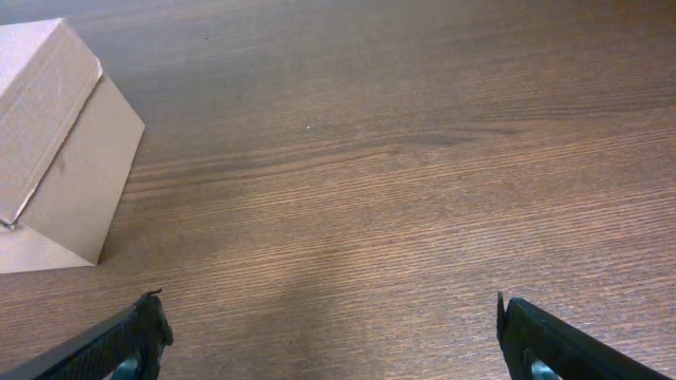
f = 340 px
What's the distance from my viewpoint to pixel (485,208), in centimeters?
23.2 centimeters
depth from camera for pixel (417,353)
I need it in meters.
0.185 meters
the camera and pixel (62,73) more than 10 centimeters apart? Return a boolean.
True
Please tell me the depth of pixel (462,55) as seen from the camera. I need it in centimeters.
33.2 centimeters
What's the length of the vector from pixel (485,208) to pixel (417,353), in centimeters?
10.6 centimeters
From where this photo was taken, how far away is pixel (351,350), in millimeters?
188 millimeters
